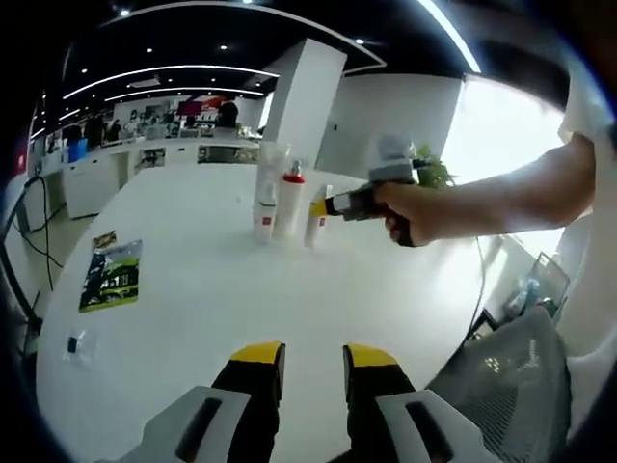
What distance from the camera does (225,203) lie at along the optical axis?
50.7cm

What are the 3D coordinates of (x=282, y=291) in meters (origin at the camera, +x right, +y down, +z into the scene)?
(-0.048, 0.057, 0.292)

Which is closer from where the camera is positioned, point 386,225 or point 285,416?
point 285,416

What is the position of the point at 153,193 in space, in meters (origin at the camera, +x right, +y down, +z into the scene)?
(-0.506, -0.185, 0.469)

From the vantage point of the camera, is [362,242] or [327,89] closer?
[362,242]

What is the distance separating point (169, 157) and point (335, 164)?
257.1cm

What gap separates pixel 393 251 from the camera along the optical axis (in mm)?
505

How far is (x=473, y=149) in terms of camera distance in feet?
5.136

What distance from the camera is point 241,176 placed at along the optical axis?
786 millimetres

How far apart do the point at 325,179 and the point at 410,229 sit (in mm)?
887

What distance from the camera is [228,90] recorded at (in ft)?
13.029

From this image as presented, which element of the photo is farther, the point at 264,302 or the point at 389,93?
the point at 389,93

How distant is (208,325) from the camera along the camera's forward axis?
20.8cm

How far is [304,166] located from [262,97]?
3.940 meters

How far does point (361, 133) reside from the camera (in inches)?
107.41

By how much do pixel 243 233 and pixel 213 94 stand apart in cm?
620.8

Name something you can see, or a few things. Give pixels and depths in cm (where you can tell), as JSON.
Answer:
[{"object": "green printed card", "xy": [111, 275]}, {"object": "white counter", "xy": [193, 318], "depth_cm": 20.8}, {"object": "red-collared pump bottle", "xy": [290, 198], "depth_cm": 37.7}, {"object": "white pillar", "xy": [301, 101], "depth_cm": 215.8}, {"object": "mesh chair", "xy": [506, 371]}, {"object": "tall tube", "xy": [266, 193], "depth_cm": 33.3}]

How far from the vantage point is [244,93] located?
422.8cm
